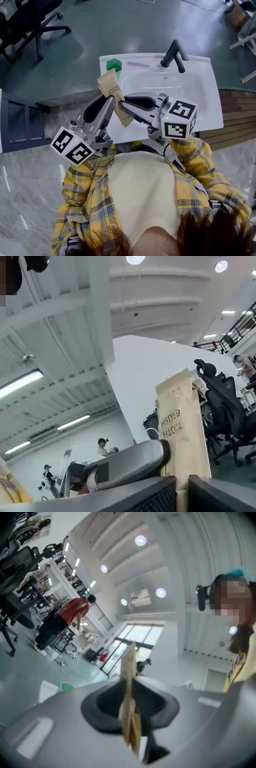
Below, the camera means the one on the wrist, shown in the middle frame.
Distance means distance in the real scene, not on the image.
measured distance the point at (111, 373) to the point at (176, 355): 192cm
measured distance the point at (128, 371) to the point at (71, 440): 324cm
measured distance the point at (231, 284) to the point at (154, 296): 336cm
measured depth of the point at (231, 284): 455cm
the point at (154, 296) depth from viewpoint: 575cm
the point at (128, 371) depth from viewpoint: 336cm
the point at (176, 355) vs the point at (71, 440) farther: The point at (71, 440)
